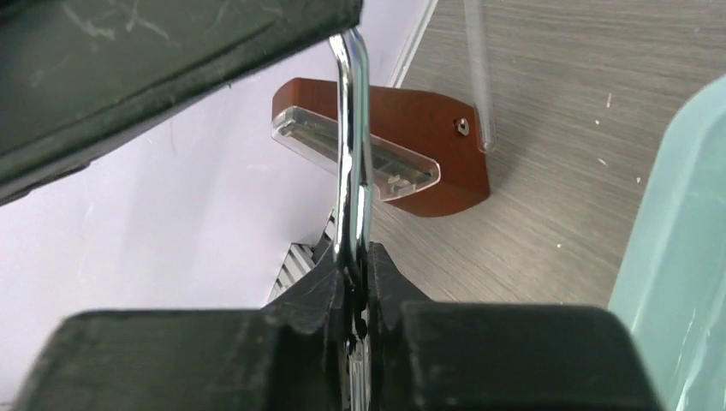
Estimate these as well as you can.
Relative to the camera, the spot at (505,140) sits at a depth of 348 millimetres.
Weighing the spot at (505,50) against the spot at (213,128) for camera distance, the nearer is the spot at (505,50).
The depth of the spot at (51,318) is 462 millimetres.
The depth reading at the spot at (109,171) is 418 millimetres.
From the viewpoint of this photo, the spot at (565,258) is 294 millimetres away.
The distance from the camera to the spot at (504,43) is 364 millimetres.
